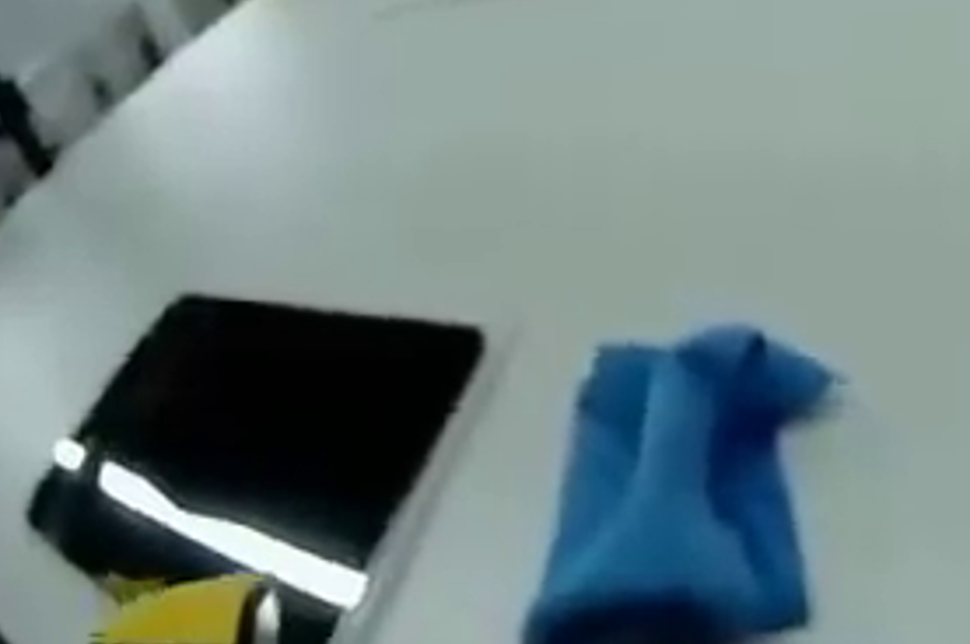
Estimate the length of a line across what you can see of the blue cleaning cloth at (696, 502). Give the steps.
Real size ≈ 6.2 cm
Opposite edges: (565, 487), (788, 513)
Size in pixels = √((788 - 565)² + (513 - 487)²) = 225 px
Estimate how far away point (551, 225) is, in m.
0.325
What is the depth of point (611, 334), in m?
0.267
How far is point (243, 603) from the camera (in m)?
0.093
